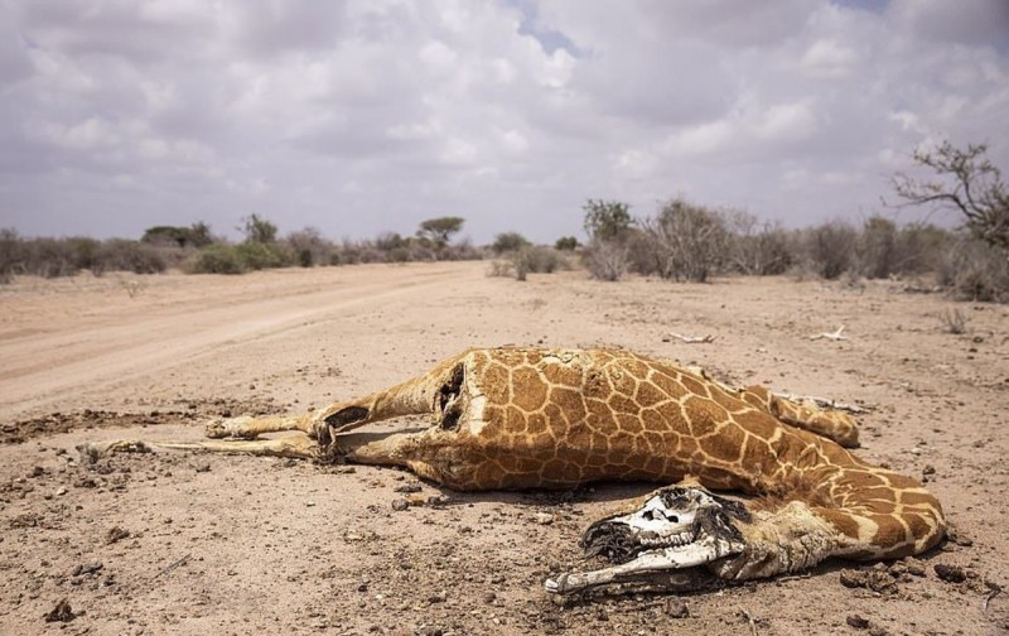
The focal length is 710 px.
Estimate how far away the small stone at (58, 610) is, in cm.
313.1
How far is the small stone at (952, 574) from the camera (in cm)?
345.5
